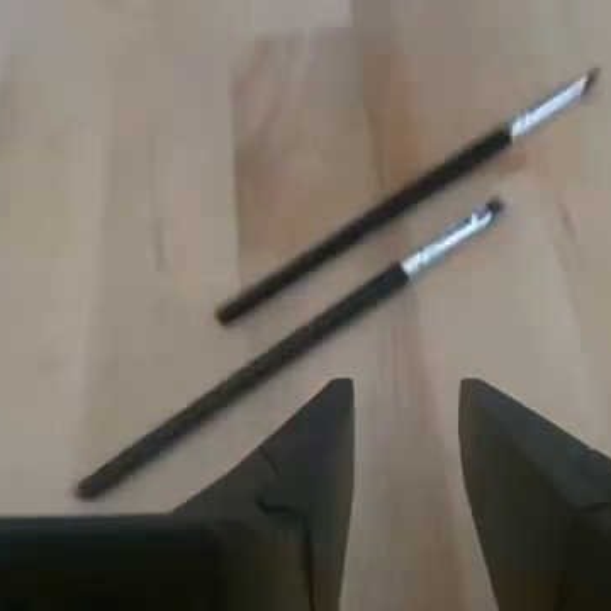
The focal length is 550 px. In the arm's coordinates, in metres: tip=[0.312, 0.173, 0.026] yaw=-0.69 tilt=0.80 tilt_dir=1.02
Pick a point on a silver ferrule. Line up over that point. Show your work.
Silver ferrule: pixel (433, 253)
Spot straight below the gripper: (419, 437)
Error right in the image ~ 0.007 m
Error up in the image ~ 0.053 m
Image right, in the arm's axes = (cos(yaw), sin(yaw)) = (cos(-0.69), sin(-0.69)) = (0.771, -0.637)
Image up, in the arm's axes = (-sin(yaw), cos(yaw)) = (0.637, 0.771)
Move = error right * image right + error up * image up = 0.007 * (0.771, -0.637) + 0.053 * (0.637, 0.771) = (0.039, 0.036) m
Goal = tip + move = (0.312, 0.173) + (0.039, 0.036) = (0.351, 0.209) m
Length of the move = sqrt(0.039**2 + 0.036**2) = 0.053 m
Lined up already (within 0.02 m)? 0.053 >= 0.02, so no
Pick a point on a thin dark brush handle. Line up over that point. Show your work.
Thin dark brush handle: pixel (150, 447)
Spot straight below the gripper: (419, 437)
Error right in the image ~ -0.070 m
Error up in the image ~ -0.001 m
Image right, in the arm's axes = (cos(yaw), sin(yaw)) = (cos(-0.69), sin(-0.69)) = (0.771, -0.637)
Image up, in the arm's axes = (-sin(yaw), cos(yaw)) = (0.637, 0.771)
Move = error right * image right + error up * image up = -0.070 * (0.771, -0.637) + (-0.001) * (0.637, 0.771) = (-0.055, 0.044) m
Goal = tip + move = (0.312, 0.173) + (-0.055, 0.044) = (0.257, 0.217) m
Length of the move = sqrt((-0.055)**2 + 0.044**2) = 0.070 m
Lined up already (within 0.02 m)? 0.070 >= 0.02, so no
